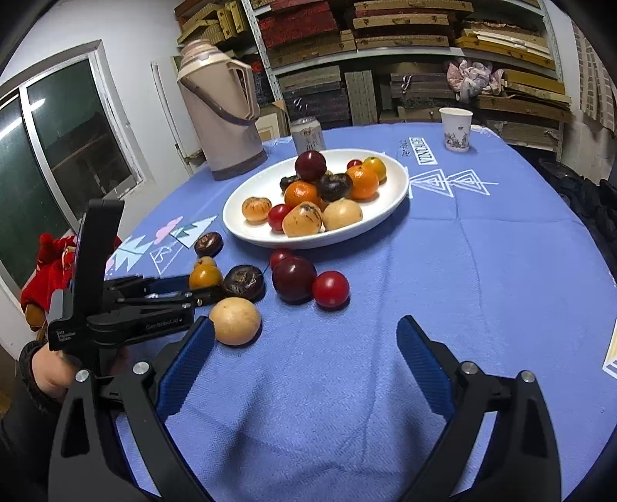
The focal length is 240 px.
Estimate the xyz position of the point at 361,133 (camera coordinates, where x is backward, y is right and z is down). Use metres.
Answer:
(-0.569, 0.152, -0.327)

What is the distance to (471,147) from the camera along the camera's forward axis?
14.89 inches

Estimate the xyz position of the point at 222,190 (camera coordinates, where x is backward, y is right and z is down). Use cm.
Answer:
(-48.8, -18.2, -13.9)

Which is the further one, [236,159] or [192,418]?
[236,159]

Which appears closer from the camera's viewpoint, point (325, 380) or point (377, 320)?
point (325, 380)

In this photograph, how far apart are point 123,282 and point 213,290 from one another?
102mm

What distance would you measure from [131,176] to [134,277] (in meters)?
1.440

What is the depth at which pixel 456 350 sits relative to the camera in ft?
0.446

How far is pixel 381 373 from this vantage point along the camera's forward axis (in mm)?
143

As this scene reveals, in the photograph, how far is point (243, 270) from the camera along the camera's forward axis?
23.3 cm

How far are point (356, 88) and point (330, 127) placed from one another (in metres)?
0.315

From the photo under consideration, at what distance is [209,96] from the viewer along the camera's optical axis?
1.351 feet

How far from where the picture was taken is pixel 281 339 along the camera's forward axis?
0.187 m

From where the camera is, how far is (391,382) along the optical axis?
13.6 cm

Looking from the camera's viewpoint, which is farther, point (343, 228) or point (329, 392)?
point (343, 228)

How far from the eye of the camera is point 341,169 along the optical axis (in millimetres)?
384

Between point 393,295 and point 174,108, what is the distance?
5.829ft
